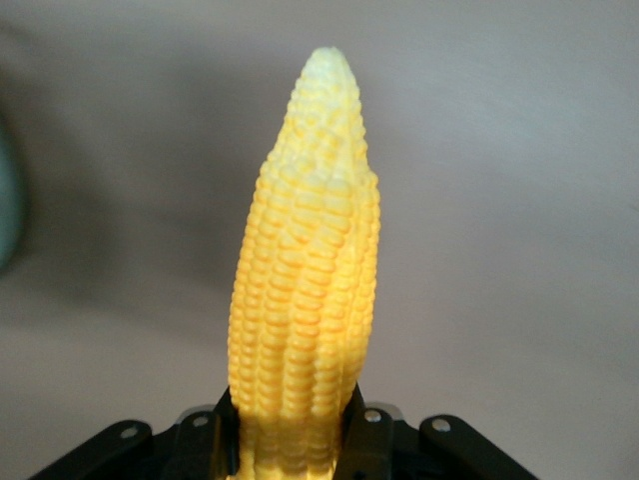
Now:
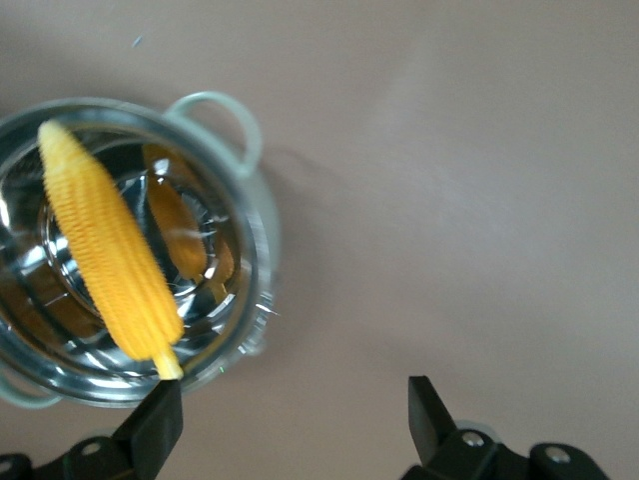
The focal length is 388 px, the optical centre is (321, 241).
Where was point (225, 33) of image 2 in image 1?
out of view
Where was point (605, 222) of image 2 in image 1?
[497, 60]
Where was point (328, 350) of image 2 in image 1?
[145, 286]
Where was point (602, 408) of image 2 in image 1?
[533, 343]
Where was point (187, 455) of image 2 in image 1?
[39, 408]
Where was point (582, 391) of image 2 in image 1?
[500, 322]
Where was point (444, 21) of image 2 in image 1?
out of view
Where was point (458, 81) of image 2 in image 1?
out of view
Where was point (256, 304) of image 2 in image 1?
out of view
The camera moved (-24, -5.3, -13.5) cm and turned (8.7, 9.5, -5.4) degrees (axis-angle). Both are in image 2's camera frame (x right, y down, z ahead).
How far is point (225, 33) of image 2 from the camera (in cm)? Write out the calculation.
Same point in image 1: out of view, so can't triangulate
Estimated depth ≈ 37.8 cm
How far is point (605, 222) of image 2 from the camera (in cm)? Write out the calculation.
Same point in image 1: (497, 60)
Lens distortion: small
Without the rotation = (497, 60) rotated by (-8.7, -9.5, 5.4) degrees = (429, 148)
Parallax in x = 429 − 605 = -176 px
Pixels from centre = 429 − 321 = 108 px
Depth = (focal length × move right − pixels from centre × move ahead) ÷ parallax = (388 × (-24) − 108 × (-13.5)) ÷ (-176) = (-9312 − (-1458)) ÷ (-176) = -7854 ÷ (-176) = 44.6 cm
